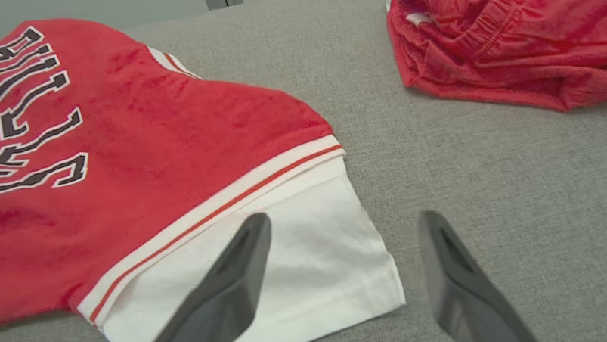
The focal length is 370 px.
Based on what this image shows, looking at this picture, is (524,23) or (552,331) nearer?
(552,331)

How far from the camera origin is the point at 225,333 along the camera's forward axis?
75mm

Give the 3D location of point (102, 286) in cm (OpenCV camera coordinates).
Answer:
(-9.9, 5.7, 18.6)

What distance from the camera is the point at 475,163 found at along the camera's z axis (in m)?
0.211

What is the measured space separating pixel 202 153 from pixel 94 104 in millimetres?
86

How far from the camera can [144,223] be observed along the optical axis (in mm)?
209

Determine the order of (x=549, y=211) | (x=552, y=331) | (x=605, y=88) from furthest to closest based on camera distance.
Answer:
(x=605, y=88) > (x=549, y=211) > (x=552, y=331)

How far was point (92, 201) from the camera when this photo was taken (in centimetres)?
22.4

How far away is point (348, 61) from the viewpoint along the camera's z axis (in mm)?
299

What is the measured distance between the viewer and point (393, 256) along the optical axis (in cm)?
18.5

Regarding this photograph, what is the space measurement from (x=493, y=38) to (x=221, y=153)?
179 mm

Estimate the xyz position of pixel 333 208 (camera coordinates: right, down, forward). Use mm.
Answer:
(15, 18, 178)

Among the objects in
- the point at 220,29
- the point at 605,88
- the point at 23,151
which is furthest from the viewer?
the point at 220,29

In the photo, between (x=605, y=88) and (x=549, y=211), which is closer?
(x=549, y=211)

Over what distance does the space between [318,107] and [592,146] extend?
171 mm

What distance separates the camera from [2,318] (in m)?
0.193

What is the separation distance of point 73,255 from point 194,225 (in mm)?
66

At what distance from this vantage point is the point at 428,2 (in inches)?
10.20

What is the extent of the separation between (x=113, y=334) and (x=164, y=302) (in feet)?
0.088

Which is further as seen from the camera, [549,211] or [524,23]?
[524,23]

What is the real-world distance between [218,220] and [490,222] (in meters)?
0.144

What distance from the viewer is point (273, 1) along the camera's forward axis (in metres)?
0.429

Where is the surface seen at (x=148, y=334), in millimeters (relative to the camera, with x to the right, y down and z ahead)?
(-72, 76, 172)
